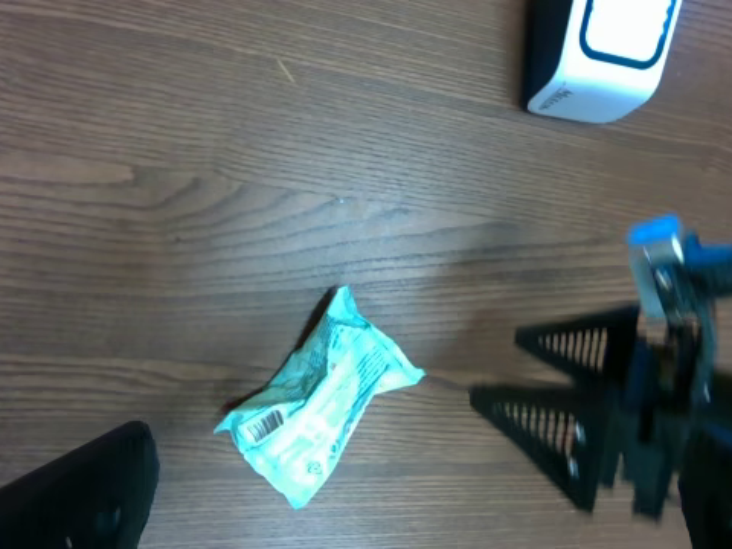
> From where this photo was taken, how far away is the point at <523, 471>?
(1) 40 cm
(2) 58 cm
1
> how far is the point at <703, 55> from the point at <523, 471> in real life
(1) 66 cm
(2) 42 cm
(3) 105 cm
2
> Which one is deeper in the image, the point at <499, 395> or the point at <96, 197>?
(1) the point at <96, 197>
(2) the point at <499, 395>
1
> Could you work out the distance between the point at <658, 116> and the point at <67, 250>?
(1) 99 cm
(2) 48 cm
2
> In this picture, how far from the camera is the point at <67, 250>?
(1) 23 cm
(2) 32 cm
2
